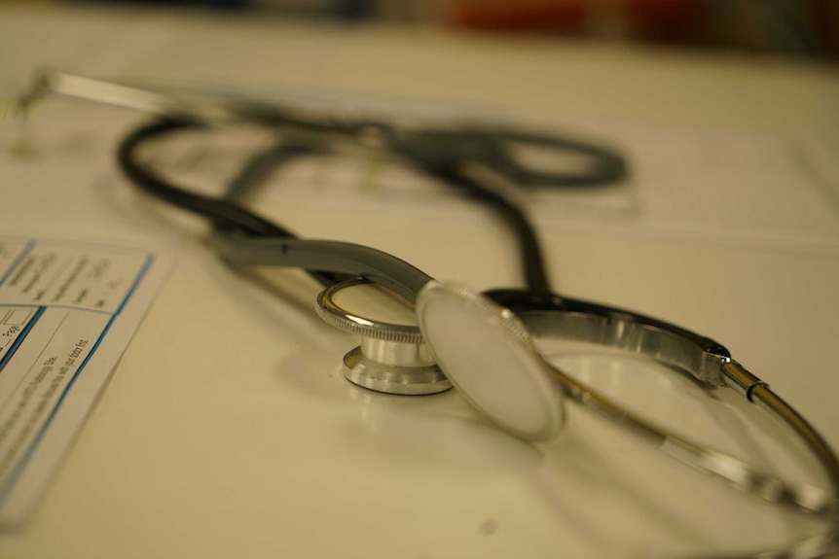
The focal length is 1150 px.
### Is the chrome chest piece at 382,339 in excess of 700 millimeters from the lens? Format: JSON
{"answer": false}

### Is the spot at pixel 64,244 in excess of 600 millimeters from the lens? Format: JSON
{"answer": false}

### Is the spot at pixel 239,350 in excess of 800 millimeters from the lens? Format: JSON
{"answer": false}

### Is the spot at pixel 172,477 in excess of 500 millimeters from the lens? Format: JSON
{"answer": false}

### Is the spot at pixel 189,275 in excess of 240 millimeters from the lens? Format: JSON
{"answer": true}

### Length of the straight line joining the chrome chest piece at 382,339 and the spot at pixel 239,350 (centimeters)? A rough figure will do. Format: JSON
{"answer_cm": 6}

